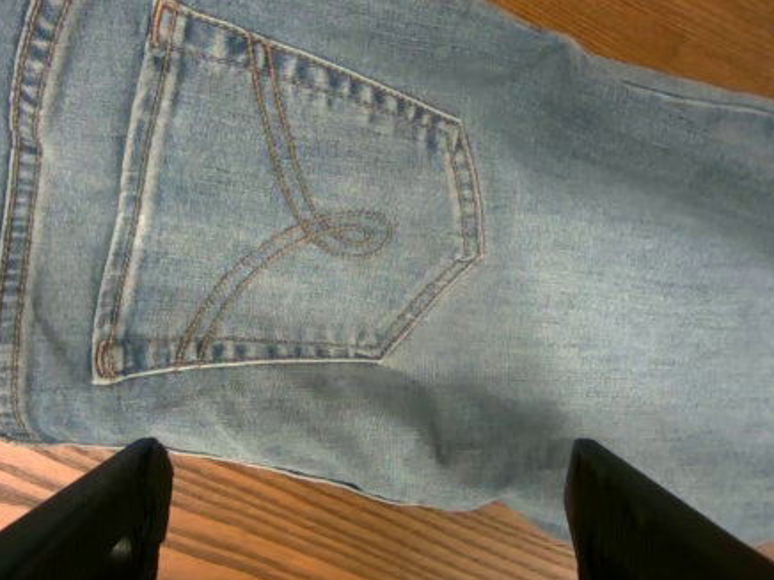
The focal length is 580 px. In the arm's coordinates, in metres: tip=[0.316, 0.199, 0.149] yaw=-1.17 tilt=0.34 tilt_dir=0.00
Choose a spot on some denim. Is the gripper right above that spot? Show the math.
Denim: pixel (247, 208)
Spot straight below the gripper: (318, 287)
Offset right in the image ≈ -0.030 m
Offset up in the image ≈ 0.034 m
Image right, in the arm's axes = (cos(yaw), sin(yaw)) = (cos(-1.17), sin(-1.17)) = (0.390, -0.921)
Image up, in the arm's axes = (-sin(yaw), cos(yaw)) = (0.921, 0.390)
Move = offset right × image right + offset up × image up = -0.030 × (0.390, -0.921) + 0.034 × (0.921, 0.390) = (0.020, 0.041) m
New position = tip + move = (0.316, 0.199) + (0.020, 0.041) = (0.336, 0.240) m
Length of the move = √(0.020² + 0.041²) = 0.046 m
Lined up (within 0.02 m)? 0.046 ≥ 0.02, so no
